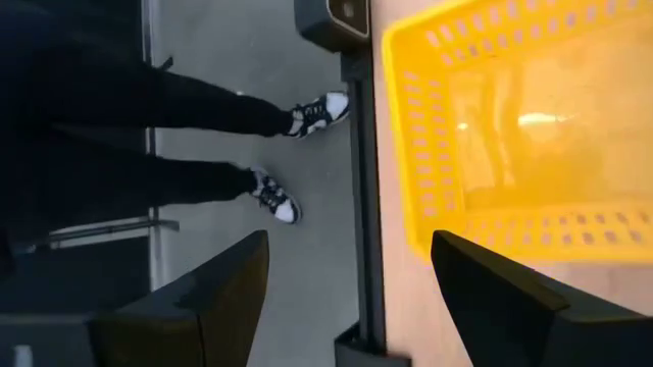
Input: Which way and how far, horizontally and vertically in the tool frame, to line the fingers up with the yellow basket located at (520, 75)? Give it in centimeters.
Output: 9.4cm to the right, 5.0cm up
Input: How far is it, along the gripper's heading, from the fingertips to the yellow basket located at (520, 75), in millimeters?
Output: 89mm
